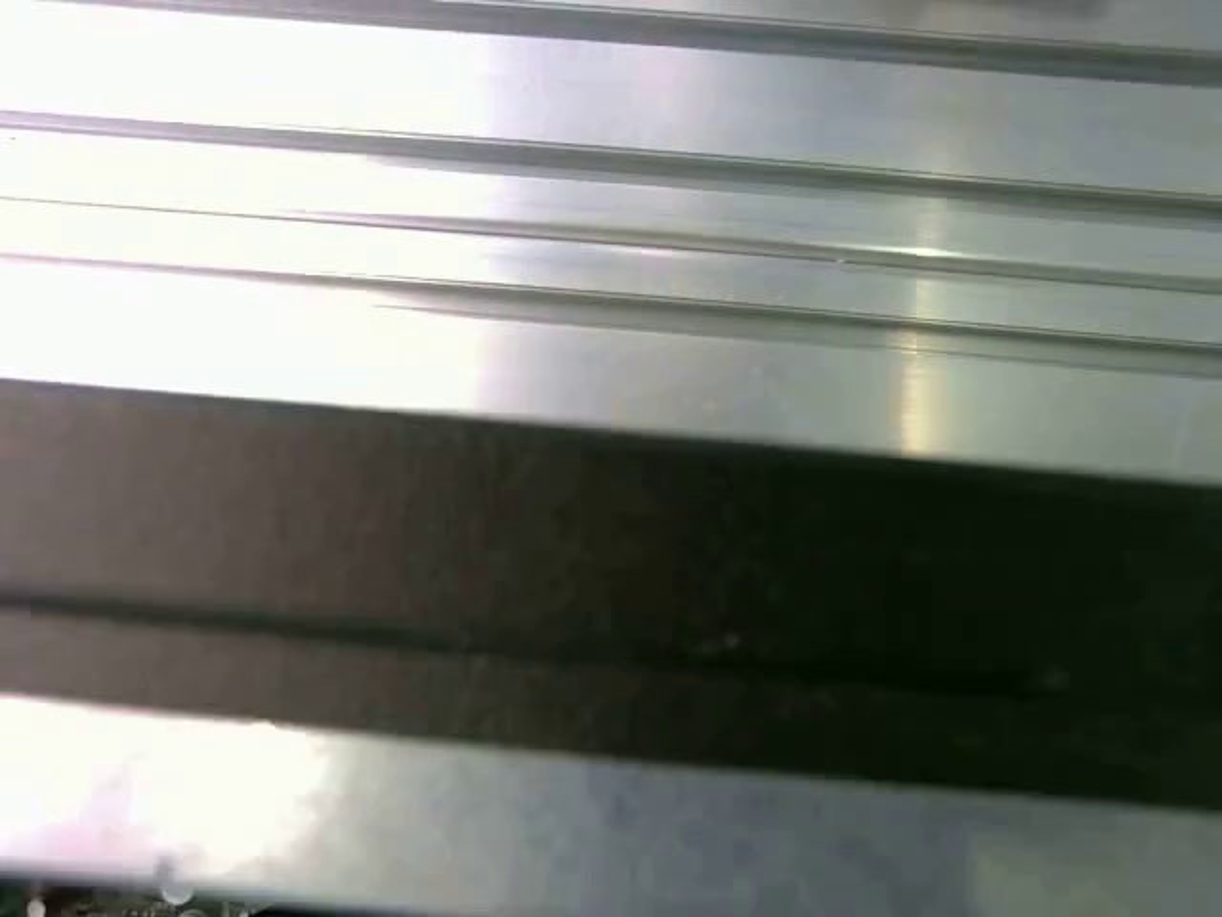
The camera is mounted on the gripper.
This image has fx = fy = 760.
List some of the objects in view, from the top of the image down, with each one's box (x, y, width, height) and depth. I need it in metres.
- silver metal panel: [0, 4, 1222, 193], 0.199 m
- silver metal panel: [0, 132, 1222, 160], 0.203 m
- silver metal panel: [0, 201, 1222, 143], 0.201 m
- silver metal panel: [0, 264, 1222, 214], 0.200 m
- black plastic strip: [0, 609, 1222, 199], 0.175 m
- silver metal panel: [0, 697, 1222, 220], 0.178 m

